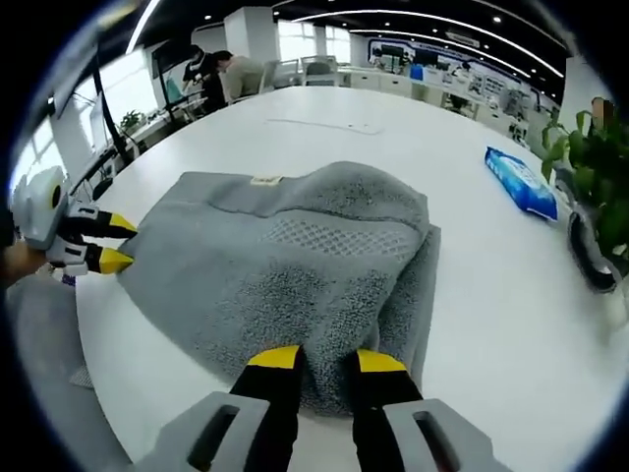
the depth at the spot at pixel column 210, row 183? Answer: 0.226 m
the depth at the spot at pixel column 422, row 334? Answer: 0.118 m
the depth at the spot at pixel column 189, row 383? Answer: 0.101 m
the depth at the spot at pixel column 365, row 287? Answer: 0.106 m
